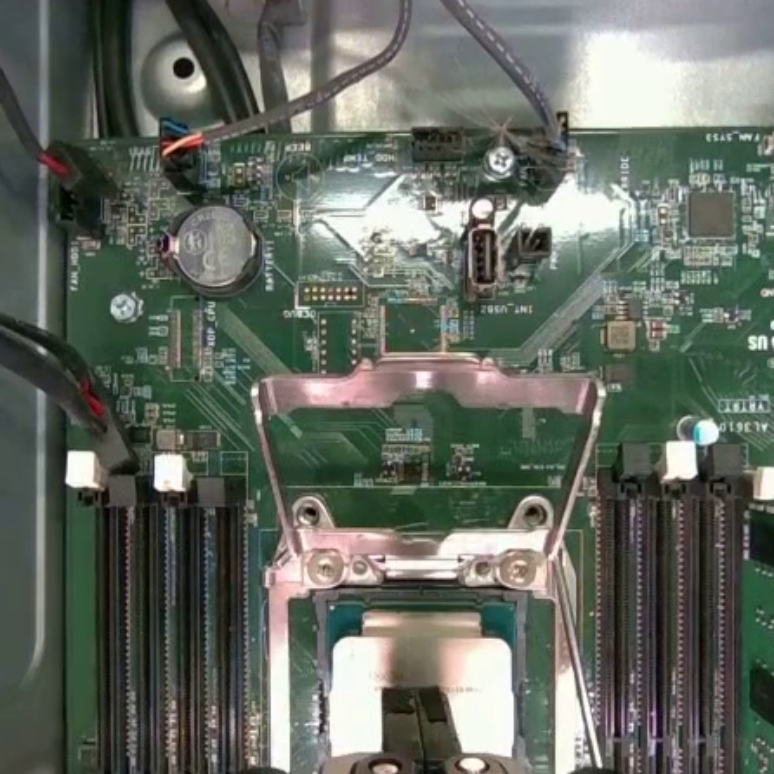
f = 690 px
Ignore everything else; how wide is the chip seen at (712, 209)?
roughly 0.5 inches
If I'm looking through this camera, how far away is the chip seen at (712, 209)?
Looks like 6.6 inches.
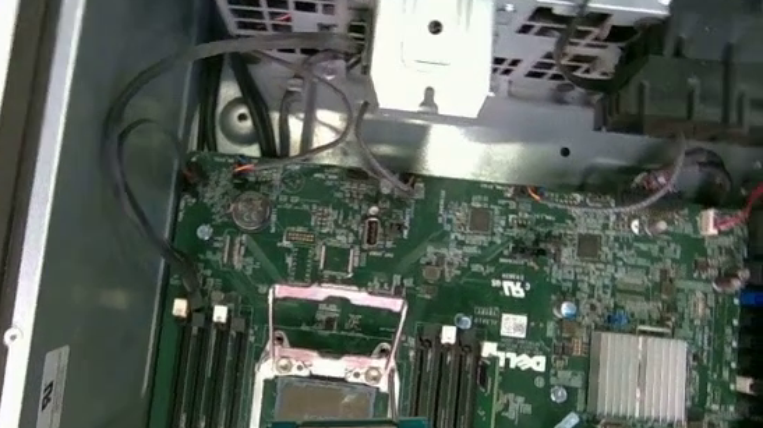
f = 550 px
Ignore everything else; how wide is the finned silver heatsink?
roughly 1.8 inches
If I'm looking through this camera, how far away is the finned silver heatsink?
Looks like 10.9 inches.
